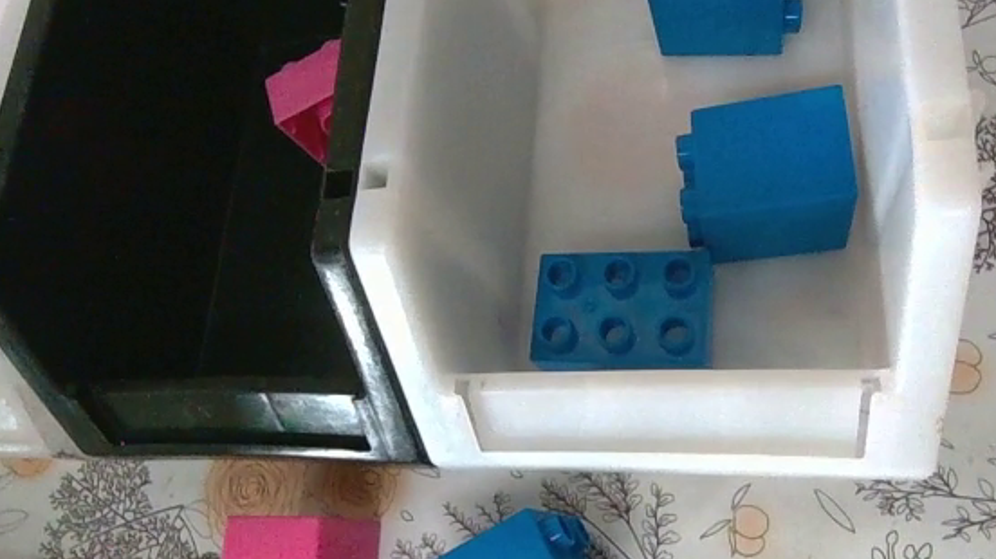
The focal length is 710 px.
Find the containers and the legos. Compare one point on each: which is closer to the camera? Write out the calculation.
Containers: pixel (930, 210), depth ≈ 12.0 cm
Legos: pixel (621, 309), depth ≈ 19.0 cm
Compare the depths: 12.0 < 19.0
Answer: containers
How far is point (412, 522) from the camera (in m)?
0.217
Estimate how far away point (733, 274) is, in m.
0.204
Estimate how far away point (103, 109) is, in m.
0.215
